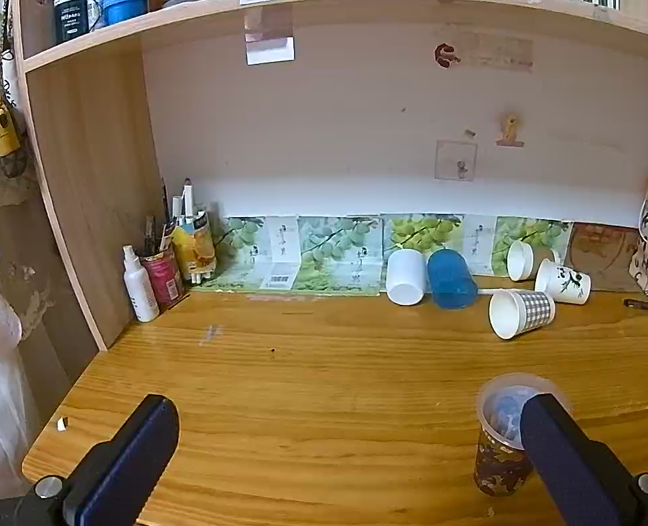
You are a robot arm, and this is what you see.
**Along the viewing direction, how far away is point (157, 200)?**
73.4 cm

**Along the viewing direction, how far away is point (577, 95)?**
55.8 cm

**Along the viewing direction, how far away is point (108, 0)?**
40.6 cm

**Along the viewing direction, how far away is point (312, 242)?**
77.0 cm

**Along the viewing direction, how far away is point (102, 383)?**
52.2 cm

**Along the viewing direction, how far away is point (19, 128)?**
41.7 cm

